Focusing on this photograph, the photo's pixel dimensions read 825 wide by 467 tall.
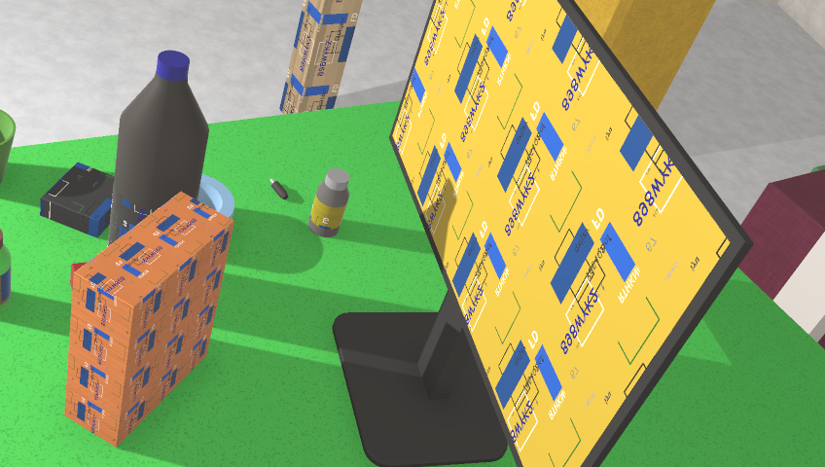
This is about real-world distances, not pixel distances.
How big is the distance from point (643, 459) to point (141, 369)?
591mm

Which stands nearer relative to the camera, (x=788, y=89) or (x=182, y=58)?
(x=182, y=58)

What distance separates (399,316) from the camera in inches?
45.19

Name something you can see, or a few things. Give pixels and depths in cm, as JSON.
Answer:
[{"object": "bottle", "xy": [330, 203], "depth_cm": 119.8}]

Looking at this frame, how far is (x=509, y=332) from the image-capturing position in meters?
0.865

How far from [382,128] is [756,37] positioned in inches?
141.74

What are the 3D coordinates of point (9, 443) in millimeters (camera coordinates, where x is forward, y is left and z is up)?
(887, 386, -201)

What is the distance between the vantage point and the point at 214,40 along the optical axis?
3.135 meters

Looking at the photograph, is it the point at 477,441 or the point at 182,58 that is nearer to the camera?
the point at 182,58

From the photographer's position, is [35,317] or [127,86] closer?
[35,317]

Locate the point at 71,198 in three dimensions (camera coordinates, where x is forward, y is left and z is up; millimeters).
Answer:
(1114, 410, 42)

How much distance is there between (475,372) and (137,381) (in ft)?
1.346

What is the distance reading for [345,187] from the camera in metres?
1.197

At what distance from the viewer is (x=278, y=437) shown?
3.207 feet

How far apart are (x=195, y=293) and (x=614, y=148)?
0.432 m

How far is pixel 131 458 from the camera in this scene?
911 millimetres

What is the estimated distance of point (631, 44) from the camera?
9.602 ft

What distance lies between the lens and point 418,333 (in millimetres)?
1136
